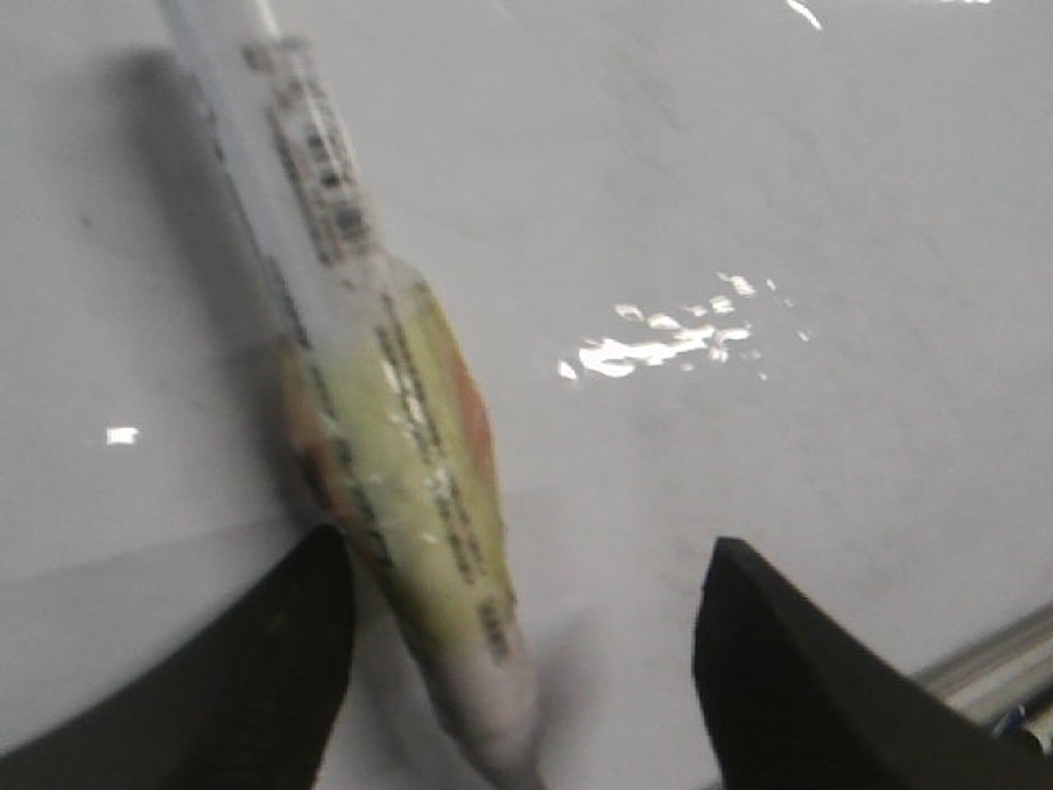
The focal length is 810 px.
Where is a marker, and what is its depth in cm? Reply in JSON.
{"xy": [394, 461], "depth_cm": 9.9}
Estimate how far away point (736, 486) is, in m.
0.16
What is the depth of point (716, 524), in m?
0.16
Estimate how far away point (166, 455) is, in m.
0.11
